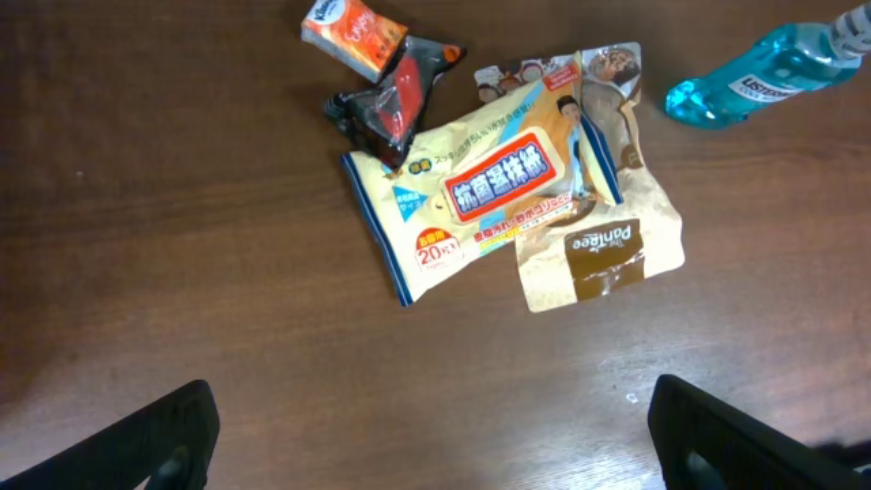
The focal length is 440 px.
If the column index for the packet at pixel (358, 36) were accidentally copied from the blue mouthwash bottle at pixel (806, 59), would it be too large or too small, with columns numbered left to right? too large
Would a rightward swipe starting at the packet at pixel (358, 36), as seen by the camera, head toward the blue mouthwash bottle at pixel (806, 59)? yes
